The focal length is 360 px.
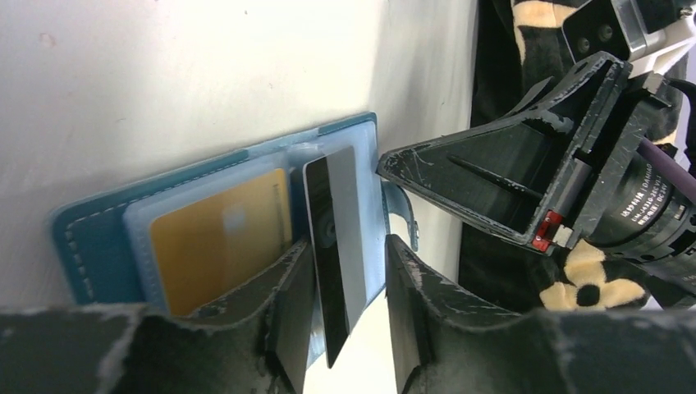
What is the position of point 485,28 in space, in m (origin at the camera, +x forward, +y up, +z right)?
(0.429, 0.207, 0.160)

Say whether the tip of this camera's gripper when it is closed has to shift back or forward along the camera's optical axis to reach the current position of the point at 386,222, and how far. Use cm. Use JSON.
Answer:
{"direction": "forward", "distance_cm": 5.7}

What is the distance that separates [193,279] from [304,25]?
107 millimetres

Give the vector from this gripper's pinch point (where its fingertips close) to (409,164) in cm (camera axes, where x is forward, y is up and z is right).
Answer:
(3.2, 3.6, 3.0)

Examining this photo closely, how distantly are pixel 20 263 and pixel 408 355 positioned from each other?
9.0 centimetres

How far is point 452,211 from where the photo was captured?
18.6 cm

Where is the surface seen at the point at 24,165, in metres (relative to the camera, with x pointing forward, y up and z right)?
(0.070, 0.007, -0.066)

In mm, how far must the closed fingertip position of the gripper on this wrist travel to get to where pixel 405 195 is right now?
70

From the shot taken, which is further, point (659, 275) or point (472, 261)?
point (472, 261)

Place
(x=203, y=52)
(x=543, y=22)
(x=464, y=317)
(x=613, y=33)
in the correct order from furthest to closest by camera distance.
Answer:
(x=543, y=22), (x=613, y=33), (x=203, y=52), (x=464, y=317)

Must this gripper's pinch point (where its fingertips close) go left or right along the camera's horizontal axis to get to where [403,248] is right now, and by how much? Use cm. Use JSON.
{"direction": "right", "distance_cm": 1.9}

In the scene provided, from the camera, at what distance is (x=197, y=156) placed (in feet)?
0.344

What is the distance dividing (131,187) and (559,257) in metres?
0.382

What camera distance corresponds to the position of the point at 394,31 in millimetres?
222

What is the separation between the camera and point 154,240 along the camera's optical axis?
0.085 m

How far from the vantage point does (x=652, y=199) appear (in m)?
0.173

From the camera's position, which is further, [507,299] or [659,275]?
[507,299]

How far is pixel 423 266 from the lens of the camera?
10.5 cm

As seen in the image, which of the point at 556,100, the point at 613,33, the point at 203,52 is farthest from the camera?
the point at 613,33

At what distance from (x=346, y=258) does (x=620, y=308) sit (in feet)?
1.171

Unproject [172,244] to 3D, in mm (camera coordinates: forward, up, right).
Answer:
(90, -12, -46)

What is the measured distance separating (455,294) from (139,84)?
0.094 meters

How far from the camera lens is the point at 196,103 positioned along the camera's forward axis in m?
0.103

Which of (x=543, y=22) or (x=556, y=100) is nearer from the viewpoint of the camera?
(x=556, y=100)

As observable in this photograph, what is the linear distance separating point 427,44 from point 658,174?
0.580 feet

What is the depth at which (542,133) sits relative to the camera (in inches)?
7.06

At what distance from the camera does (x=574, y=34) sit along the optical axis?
0.221m
